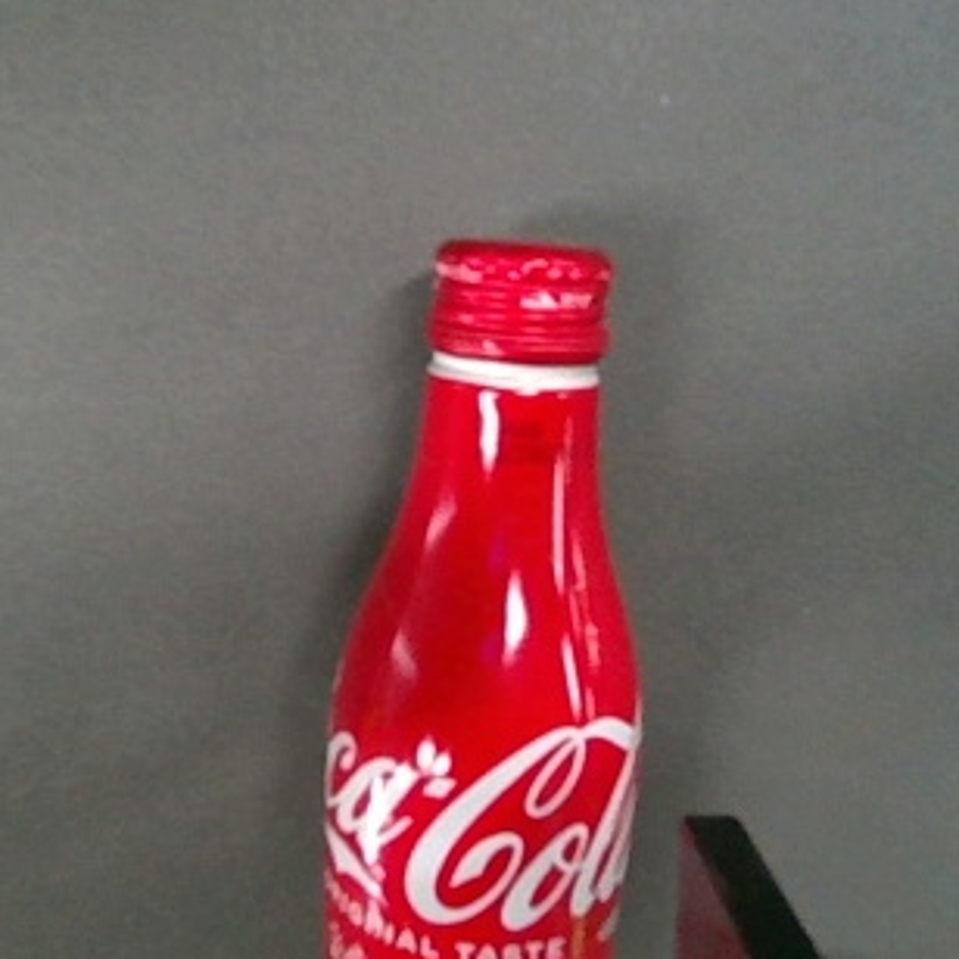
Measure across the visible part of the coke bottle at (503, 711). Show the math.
Real size ≈ 4.6 cm
Opposite edges: (334, 703), (639, 718)
Size in pixels = sqrt((639 - 334)^2 + (718 - 703)^2) = 305 px
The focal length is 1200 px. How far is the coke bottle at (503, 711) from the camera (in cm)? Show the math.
Depth = focal length * real size / size in pixels = 1200 * 4.6 / 305 = 18.1 cm
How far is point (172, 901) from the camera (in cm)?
23.2
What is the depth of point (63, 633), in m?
0.22
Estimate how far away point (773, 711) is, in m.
0.23
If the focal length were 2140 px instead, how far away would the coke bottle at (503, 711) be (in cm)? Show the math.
Depth = focal length * real size / size in pixels = 2140 * 4.6 / 305 = 32.3 cm
